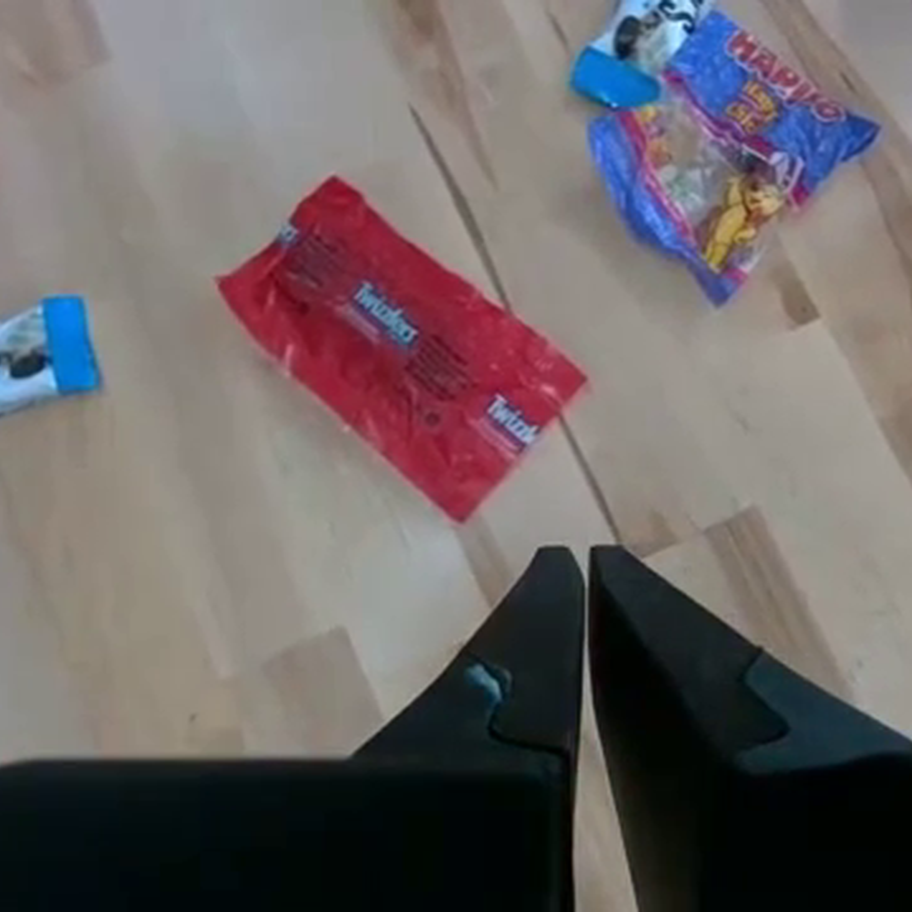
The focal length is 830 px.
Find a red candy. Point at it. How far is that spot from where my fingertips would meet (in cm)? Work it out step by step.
Where the fingertips would meet: pixel (601, 588), depth: about 10.9 cm
Red candy: pixel (437, 376), depth: about 25.8 cm
Ahead = object depth - fingertip depth = 25.8 - 10.9 = 14.9 cm
Right of the fingertips: about -3.7 cm
Down from the fingertips: about -4.1 cm
Total distance = sqrt(ahead^2 + right^2 + down^2) = sqrt(14.9^2 + (-3.7)^2 + (-4.1)^2) = 15.9 cm
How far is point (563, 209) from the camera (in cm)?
26.7
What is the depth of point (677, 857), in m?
0.070
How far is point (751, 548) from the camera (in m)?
0.249
